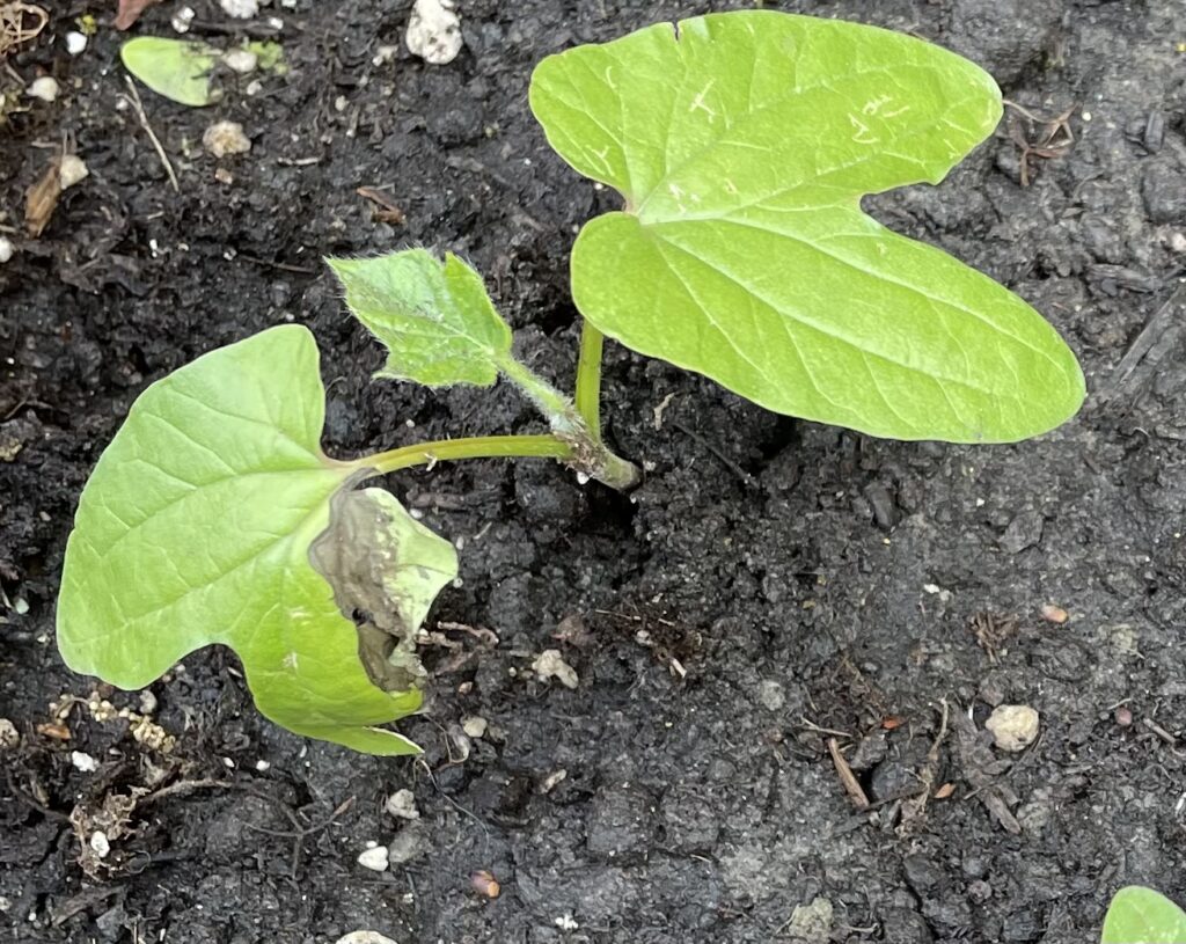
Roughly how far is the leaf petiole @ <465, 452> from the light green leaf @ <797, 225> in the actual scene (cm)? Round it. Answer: Somewhere around 4 centimetres.
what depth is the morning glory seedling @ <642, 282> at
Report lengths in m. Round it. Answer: Approximately 0.15 metres.
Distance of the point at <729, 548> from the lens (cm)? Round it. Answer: The point at <729, 548> sits about 19 centimetres away.
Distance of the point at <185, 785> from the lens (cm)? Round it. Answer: Estimated at 19 centimetres.
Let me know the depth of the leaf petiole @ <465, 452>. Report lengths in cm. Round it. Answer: It's roughly 17 centimetres from the lens.
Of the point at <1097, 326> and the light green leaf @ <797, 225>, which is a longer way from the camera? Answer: The point at <1097, 326> is the more distant one.
